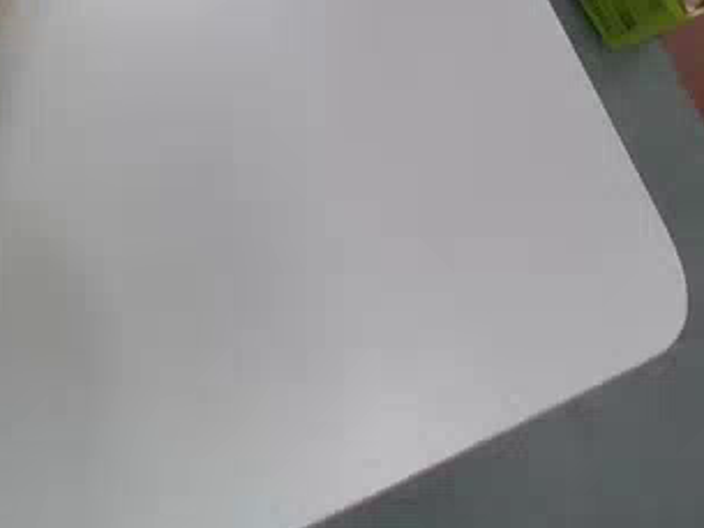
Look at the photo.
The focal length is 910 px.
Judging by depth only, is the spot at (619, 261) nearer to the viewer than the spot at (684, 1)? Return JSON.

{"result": true}

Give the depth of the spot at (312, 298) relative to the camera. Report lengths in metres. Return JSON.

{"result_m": 0.269}

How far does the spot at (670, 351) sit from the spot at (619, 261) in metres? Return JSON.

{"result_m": 1.414}

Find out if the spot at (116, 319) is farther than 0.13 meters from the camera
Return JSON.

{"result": true}

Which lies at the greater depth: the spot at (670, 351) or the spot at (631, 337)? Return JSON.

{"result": "spot at (670, 351)"}

